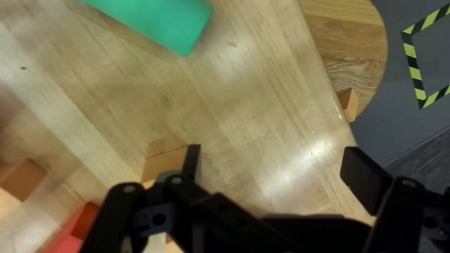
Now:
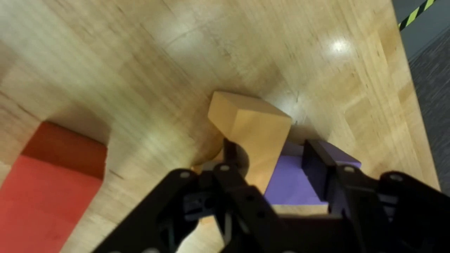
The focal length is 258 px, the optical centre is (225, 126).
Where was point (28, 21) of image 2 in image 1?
[92, 146]
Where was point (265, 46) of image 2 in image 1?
[246, 167]
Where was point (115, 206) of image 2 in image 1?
out of view
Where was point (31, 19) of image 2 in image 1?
[94, 145]
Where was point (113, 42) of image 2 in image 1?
[140, 159]
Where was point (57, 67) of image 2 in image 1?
[102, 171]
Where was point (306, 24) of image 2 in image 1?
[280, 154]
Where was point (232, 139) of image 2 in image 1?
moved
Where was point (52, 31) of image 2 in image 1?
[104, 152]
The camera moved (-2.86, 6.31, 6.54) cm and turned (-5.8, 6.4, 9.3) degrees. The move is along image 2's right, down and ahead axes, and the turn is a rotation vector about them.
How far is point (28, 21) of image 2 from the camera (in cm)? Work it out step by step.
Match in image 1: (92, 146)
Lens distortion: small
Without the rotation = (92, 146) rotated by (5.8, -6.4, -9.3) degrees = (58, 145)
Disparity in y = 145 − 21 = 124 px
Pixels from centre = 145 − 126 = 19 px
Depth = (focal length × move down − pixels from centre × move ahead) ÷ disparity = (258 × 6.31 − 19 × 6.54) ÷ 124 = (1627.98 − 124.26) ÷ 124 = 1503.72 ÷ 124 = 12.1 cm
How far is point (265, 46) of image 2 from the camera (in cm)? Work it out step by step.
Match in image 1: (246, 167)
Lens distortion: small
Without the rotation = (246, 167) rotated by (5.8, -6.4, -9.3) degrees = (221, 139)
Disparity in y = 139 − 46 = 93 px
Pixels from centre = 139 − 126 = 13 px
Depth = (focal length × move down − pixels from centre × move ahead) ÷ disparity = (258 × 6.31 − 13 × 6.54) ÷ 93 = (1627.98 − 85.02) ÷ 93 = 1542.96 ÷ 93 = 16.6 cm
